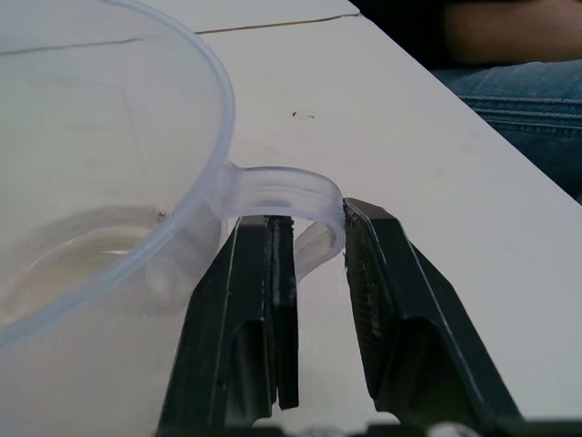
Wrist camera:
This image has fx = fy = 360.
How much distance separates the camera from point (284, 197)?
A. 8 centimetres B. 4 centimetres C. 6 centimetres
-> A. 8 centimetres
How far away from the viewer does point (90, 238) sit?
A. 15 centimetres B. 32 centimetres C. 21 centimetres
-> A. 15 centimetres
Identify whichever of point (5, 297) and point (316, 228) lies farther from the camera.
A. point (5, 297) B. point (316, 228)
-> A. point (5, 297)
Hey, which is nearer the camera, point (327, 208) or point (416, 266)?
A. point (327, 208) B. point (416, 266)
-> B. point (416, 266)
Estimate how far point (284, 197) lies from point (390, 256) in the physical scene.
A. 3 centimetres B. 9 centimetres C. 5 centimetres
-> A. 3 centimetres
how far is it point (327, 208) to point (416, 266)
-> 3 centimetres
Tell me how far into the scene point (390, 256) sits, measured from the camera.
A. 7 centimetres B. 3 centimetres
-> A. 7 centimetres
